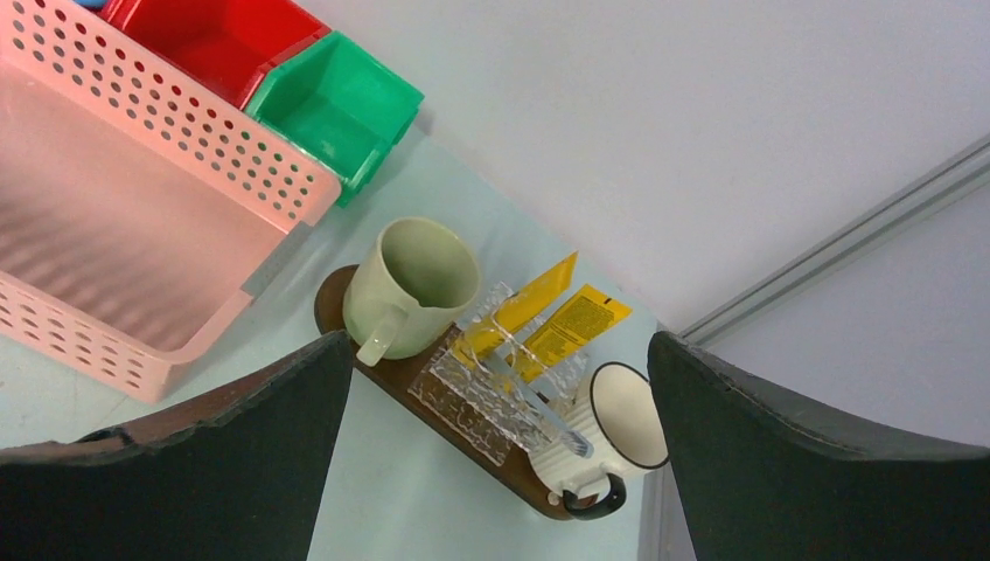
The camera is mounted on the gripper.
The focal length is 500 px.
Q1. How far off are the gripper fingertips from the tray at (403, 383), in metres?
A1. About 0.27 metres from the tray at (403, 383).

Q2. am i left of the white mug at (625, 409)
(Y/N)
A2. Y

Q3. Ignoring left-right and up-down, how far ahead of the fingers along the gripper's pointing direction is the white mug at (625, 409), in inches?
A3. About 4 inches along the axis.

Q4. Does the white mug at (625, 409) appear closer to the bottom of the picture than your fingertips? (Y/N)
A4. Y.

